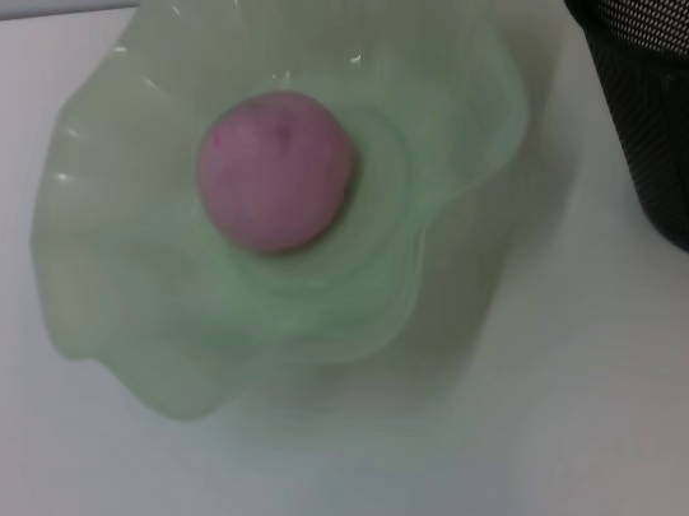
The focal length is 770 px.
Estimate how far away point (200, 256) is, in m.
0.343
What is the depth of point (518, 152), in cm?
29.9
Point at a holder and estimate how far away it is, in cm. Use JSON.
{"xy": [681, 126], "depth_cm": 18.0}
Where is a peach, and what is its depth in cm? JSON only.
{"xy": [275, 170], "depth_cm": 29.0}
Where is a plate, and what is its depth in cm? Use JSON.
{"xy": [127, 292], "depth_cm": 31.9}
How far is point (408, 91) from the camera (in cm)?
32.7
